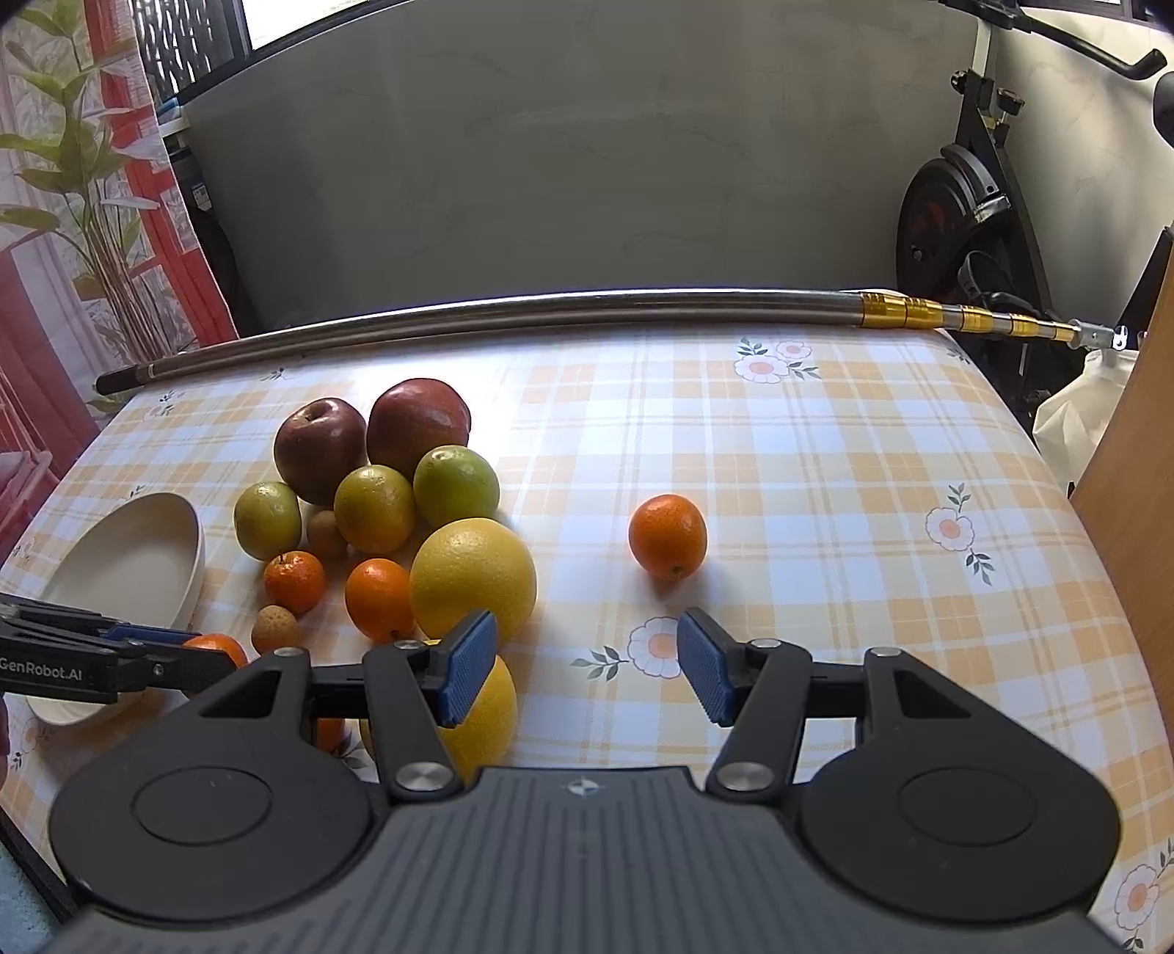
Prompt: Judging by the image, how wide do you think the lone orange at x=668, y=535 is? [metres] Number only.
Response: 0.04

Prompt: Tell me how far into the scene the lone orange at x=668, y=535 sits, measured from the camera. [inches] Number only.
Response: 9

